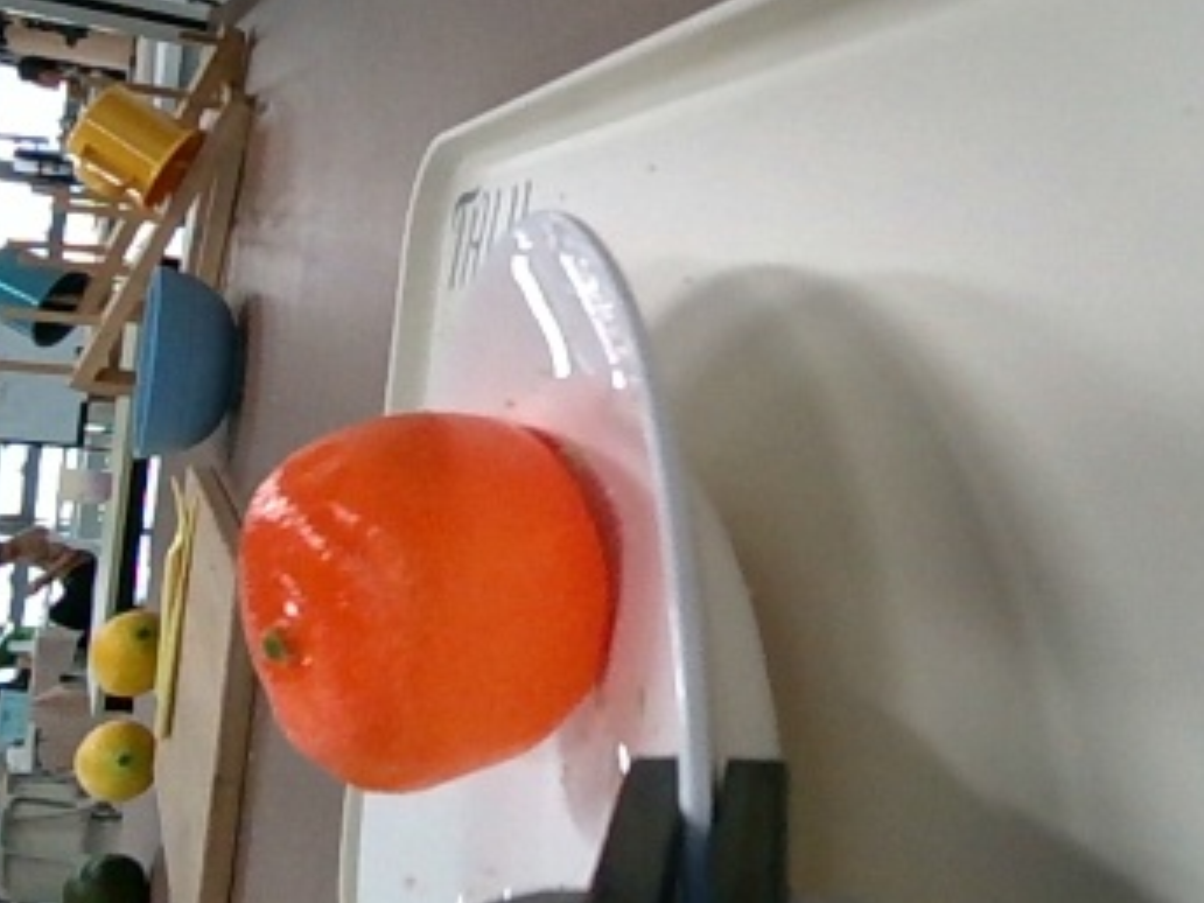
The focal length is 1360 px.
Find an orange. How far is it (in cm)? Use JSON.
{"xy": [421, 554], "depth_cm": 23.4}
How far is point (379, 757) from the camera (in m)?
0.238
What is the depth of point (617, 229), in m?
0.317
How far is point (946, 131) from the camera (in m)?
0.203
